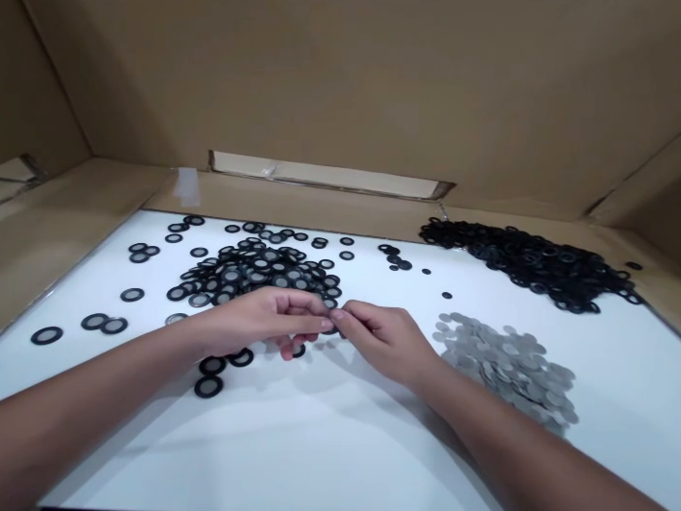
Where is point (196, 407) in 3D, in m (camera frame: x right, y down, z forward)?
(-0.127, 0.176, 0.268)

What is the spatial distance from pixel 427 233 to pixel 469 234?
2.87 inches

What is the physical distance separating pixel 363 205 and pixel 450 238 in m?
0.184

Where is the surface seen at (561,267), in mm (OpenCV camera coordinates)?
(351, 25, 494)

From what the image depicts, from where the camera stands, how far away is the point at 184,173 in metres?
0.566

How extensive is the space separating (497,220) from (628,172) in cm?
26.9

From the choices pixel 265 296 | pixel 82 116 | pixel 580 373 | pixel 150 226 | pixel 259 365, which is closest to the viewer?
pixel 265 296

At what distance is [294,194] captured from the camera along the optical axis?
1.927 feet

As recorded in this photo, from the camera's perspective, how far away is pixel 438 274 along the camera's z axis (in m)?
0.476

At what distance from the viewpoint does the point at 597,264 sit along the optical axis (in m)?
0.519

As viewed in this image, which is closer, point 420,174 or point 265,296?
point 265,296

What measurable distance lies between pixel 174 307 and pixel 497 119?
2.121ft

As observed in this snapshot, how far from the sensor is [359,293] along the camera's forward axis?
16.22 inches

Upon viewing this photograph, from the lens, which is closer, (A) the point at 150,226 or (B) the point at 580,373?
(B) the point at 580,373

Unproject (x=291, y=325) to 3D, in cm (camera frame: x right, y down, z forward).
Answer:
(-4.2, 7.9, 26.2)

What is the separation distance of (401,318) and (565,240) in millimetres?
532

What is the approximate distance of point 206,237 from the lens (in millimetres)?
455

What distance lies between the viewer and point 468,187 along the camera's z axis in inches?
24.54

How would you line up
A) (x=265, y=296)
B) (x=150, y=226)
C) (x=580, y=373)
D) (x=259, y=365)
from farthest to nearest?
(x=150, y=226)
(x=580, y=373)
(x=259, y=365)
(x=265, y=296)

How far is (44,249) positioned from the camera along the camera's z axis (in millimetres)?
378

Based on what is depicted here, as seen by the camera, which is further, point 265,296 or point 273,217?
point 273,217

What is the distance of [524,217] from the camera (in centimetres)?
66.8

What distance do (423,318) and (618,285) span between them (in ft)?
1.252
